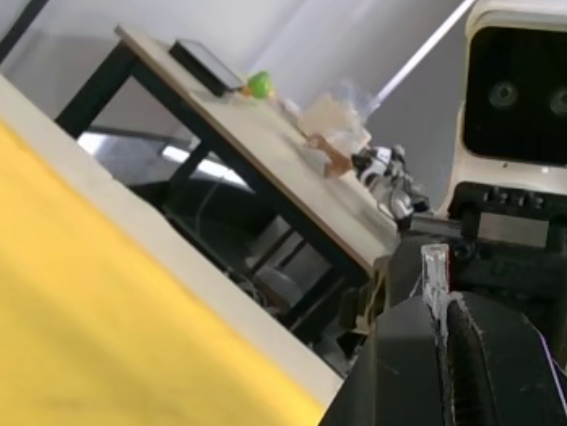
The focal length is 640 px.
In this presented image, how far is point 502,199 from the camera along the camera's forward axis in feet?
0.65

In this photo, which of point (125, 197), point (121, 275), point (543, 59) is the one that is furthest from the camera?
point (125, 197)

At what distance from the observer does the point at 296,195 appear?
133.0 cm

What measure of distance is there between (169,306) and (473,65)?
0.42 metres

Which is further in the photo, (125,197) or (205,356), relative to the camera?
(125,197)

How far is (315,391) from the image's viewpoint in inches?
24.42

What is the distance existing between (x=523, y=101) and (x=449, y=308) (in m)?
0.13

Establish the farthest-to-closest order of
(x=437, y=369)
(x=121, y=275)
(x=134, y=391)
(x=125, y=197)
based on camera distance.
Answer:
(x=125, y=197) → (x=121, y=275) → (x=134, y=391) → (x=437, y=369)

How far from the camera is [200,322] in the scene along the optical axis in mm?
577

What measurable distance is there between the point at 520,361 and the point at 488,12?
143 mm

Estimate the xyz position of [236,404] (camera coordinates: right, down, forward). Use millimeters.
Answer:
(-37, 149, 499)

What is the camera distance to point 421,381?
67 millimetres

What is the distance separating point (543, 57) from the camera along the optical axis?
7.27 inches

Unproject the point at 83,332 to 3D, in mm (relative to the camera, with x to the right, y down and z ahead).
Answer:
(-132, 80, 444)

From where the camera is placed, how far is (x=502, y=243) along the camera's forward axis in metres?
0.19

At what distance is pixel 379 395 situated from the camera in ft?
0.22

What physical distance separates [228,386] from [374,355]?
0.46 m

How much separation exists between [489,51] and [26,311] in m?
0.34

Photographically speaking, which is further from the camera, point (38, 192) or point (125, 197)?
point (125, 197)

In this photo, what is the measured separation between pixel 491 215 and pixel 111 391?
11.64 inches

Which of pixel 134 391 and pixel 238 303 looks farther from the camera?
pixel 238 303

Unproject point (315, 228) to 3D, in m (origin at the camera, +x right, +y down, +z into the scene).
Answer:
(0.068, 0.032, 1.314)

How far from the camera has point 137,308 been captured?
1.715ft
